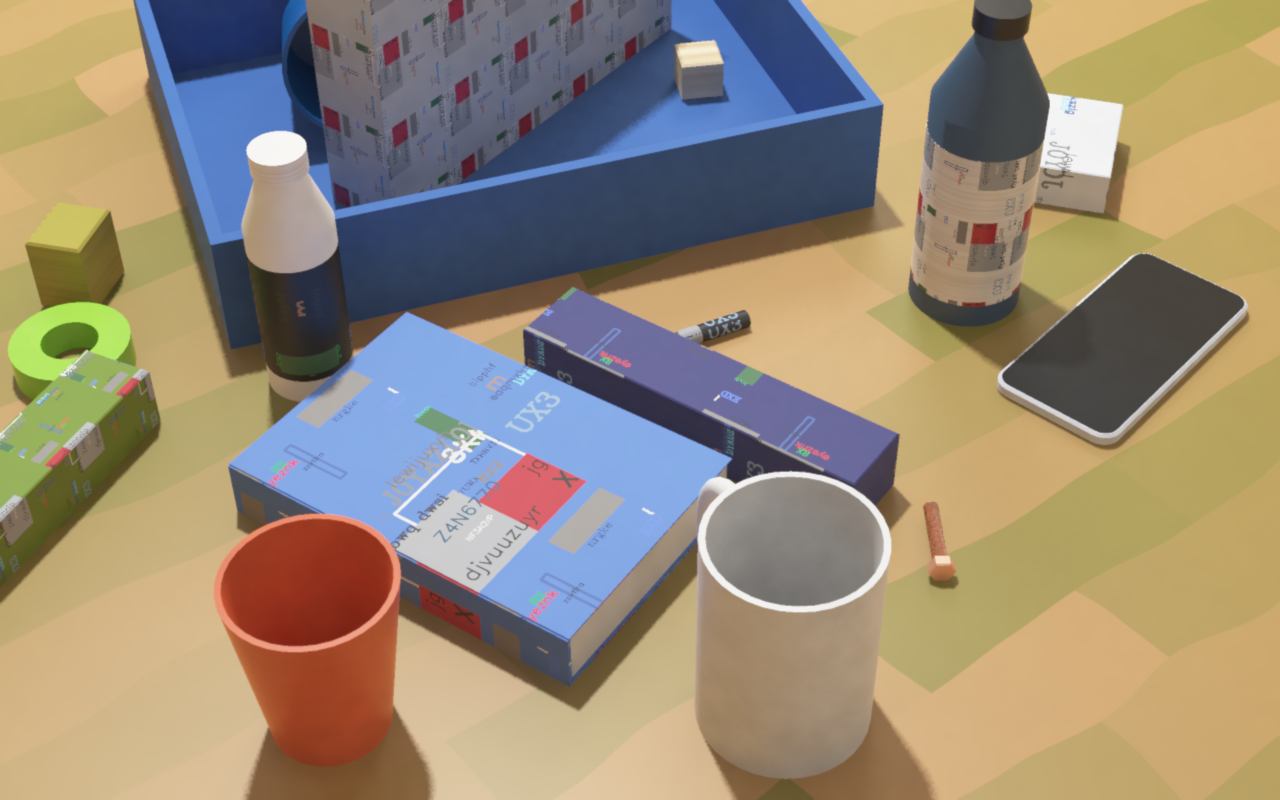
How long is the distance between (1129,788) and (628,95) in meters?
0.602

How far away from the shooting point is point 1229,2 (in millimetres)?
1372

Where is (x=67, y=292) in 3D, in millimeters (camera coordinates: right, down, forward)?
(-330, -62, 1115)

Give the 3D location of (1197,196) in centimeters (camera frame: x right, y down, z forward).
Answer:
(34.6, -12.6, 120.3)

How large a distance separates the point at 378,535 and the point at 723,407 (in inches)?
8.78

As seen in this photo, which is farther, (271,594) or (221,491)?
(221,491)

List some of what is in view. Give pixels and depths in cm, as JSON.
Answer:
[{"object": "book", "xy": [489, 490], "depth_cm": 96.8}, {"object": "box", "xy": [707, 396], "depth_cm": 101.3}]

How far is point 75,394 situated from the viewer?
1.017 metres

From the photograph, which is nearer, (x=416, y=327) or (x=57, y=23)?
(x=416, y=327)

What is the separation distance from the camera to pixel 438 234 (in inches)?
43.19

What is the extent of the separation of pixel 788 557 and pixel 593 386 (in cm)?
19.4

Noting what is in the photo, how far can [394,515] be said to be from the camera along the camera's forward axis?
0.956 m

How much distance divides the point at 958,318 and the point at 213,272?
16.67 inches

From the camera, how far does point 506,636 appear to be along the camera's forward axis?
3.034 feet

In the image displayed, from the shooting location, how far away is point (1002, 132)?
40.21 inches

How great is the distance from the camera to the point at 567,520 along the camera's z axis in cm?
95.3

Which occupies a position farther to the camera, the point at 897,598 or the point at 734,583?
the point at 897,598

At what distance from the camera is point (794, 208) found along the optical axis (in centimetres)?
117.6
